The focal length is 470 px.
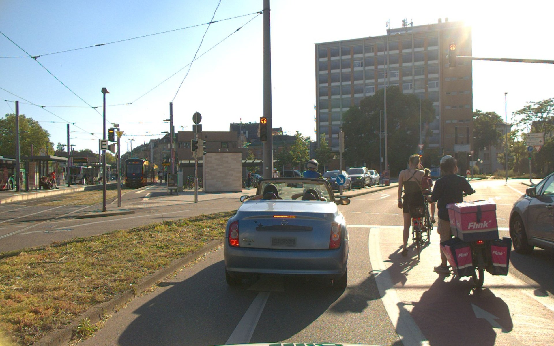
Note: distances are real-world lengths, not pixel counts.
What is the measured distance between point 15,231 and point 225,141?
5989cm

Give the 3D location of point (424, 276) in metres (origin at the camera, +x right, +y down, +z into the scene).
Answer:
(2.10, 1.49, 6.84)

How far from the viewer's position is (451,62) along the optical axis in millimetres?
16760

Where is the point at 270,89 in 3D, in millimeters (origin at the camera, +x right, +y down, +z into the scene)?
(-395, -2740, 16538)

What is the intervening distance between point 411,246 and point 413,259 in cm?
60

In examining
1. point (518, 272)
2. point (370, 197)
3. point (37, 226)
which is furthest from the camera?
point (370, 197)

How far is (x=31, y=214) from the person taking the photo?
19.0m

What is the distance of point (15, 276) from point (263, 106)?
11237 mm

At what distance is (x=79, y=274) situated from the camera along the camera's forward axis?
641 centimetres

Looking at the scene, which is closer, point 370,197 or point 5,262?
point 5,262

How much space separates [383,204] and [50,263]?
16.0m

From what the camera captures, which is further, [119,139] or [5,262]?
[119,139]

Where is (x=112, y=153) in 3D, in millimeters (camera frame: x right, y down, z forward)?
(-6646, -623, 18373)

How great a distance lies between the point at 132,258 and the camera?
24.3 ft

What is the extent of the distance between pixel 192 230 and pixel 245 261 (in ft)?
17.0

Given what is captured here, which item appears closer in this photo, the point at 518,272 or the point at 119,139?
the point at 518,272

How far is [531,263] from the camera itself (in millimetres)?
7983

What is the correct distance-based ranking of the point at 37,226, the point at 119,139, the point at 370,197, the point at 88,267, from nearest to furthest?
the point at 88,267
the point at 37,226
the point at 119,139
the point at 370,197

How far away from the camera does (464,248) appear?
609cm

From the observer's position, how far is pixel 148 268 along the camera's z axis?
6.82 meters

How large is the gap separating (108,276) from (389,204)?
53.5 feet

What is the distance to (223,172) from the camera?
34544 mm

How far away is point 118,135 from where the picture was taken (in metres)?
21.6
